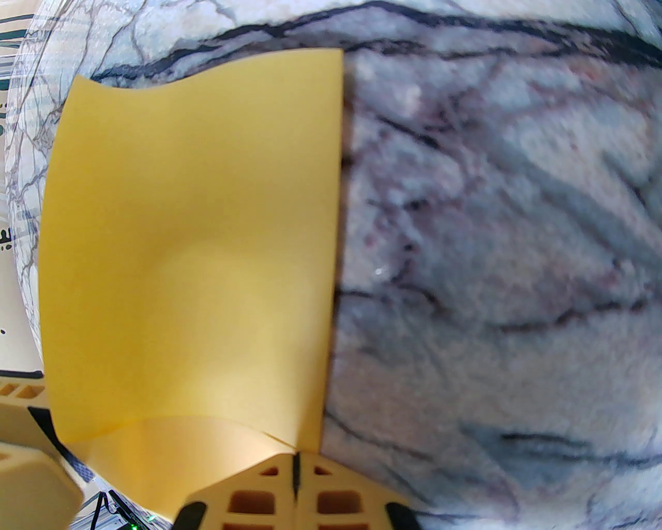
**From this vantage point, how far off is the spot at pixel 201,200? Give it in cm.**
7.9cm or so.

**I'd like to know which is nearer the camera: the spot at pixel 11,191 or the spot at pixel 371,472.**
The spot at pixel 371,472 sits closer.

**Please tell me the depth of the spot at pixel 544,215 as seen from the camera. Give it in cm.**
That's 4.4cm.

